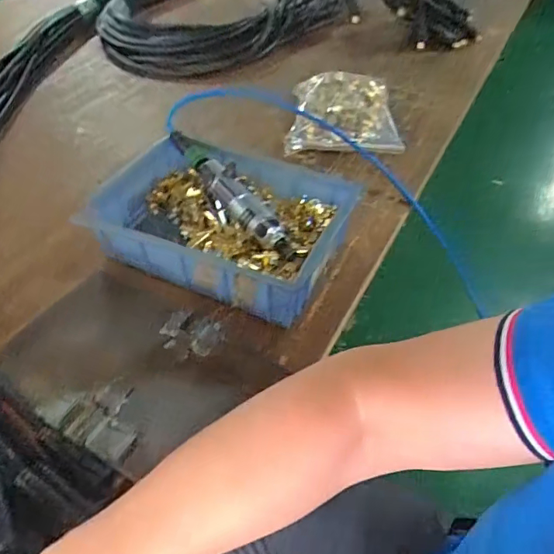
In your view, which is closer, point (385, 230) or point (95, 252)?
point (95, 252)

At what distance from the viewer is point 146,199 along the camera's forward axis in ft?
2.252

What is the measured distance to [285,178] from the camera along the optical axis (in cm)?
64.5

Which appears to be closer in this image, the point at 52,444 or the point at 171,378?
the point at 52,444

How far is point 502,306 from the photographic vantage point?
2.078m

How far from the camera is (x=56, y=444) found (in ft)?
1.489

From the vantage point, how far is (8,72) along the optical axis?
3.069ft

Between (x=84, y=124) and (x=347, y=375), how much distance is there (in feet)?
2.482

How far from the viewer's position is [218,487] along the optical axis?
0.329 metres

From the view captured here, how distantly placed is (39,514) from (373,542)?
15.48 inches

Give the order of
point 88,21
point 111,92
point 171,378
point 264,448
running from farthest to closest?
point 88,21 > point 111,92 > point 171,378 > point 264,448

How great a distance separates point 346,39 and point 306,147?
0.444m

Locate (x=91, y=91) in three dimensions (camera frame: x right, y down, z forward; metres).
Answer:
(-0.354, -0.354, 0.952)

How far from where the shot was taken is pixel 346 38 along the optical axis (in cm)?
110.0

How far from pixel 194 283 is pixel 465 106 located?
31.46 inches

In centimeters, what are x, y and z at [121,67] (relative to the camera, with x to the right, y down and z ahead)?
(-31.7, -42.6, 101.7)

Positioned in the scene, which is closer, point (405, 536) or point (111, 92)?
point (405, 536)

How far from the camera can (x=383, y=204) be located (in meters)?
0.738

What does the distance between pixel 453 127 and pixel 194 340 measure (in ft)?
2.482

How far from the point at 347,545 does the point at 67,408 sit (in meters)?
0.373

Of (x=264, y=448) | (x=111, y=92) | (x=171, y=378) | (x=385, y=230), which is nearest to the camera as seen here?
(x=264, y=448)

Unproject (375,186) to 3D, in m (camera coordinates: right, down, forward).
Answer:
(0.152, -0.139, 0.769)

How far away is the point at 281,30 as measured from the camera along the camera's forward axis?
111.0cm
